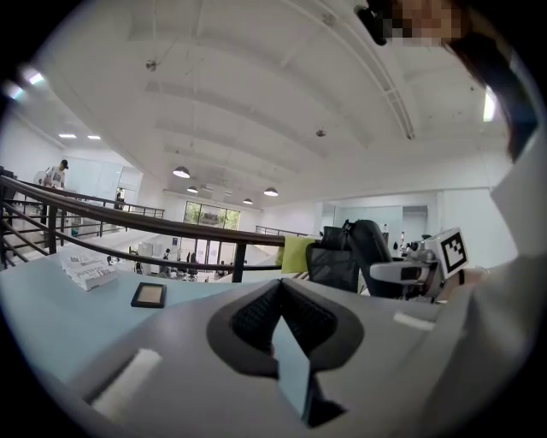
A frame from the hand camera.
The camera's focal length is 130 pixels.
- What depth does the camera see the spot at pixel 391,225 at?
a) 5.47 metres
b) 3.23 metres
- b) 3.23 metres
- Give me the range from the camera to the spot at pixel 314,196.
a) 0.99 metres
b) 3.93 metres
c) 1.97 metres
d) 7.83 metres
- b) 3.93 metres
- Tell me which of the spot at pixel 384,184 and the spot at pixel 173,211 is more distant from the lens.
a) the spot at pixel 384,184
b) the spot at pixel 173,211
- b) the spot at pixel 173,211
